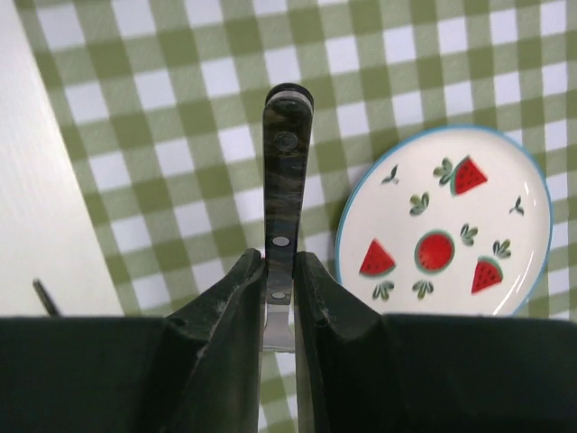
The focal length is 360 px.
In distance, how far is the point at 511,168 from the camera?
30.8 centimetres

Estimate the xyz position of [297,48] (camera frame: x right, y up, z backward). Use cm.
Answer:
(0.8, 12.5, -26.7)

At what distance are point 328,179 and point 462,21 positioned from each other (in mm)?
168

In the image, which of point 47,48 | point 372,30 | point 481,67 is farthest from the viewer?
point 481,67

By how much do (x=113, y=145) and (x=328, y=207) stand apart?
6.82 inches

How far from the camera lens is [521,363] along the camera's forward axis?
0.031 meters

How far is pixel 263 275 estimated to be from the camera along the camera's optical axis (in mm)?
120

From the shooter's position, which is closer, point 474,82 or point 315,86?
point 315,86

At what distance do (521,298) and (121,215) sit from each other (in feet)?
1.188

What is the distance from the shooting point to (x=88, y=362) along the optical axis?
30 millimetres

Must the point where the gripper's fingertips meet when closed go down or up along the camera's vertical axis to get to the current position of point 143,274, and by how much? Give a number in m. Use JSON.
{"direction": "down", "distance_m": 0.030}

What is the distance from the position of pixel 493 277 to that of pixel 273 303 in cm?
26.9

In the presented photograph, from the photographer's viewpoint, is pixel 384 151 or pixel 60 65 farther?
pixel 384 151

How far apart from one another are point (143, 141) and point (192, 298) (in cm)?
13.1

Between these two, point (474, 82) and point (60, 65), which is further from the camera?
point (474, 82)

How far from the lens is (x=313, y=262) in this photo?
0.124 meters

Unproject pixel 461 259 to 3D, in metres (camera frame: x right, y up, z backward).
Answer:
(0.161, -0.042, -0.324)

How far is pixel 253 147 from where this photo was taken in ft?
0.908

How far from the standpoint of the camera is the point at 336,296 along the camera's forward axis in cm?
9.2

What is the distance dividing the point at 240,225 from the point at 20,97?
17.8 cm

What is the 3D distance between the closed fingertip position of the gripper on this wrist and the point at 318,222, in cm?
15.3

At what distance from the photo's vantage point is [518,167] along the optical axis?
30.7 centimetres

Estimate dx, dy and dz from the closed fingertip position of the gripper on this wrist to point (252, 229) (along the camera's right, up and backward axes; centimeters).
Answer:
(-2.5, 0.6, -14.1)

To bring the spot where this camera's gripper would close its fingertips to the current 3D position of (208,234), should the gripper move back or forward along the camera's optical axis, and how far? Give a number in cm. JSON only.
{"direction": "forward", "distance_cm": 13.6}

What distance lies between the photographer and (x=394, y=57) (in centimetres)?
28.0

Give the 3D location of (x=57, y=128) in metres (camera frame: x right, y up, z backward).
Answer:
(-0.163, 0.061, -0.250)

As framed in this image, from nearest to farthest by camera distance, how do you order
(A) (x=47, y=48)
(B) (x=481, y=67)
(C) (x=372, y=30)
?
(A) (x=47, y=48), (C) (x=372, y=30), (B) (x=481, y=67)
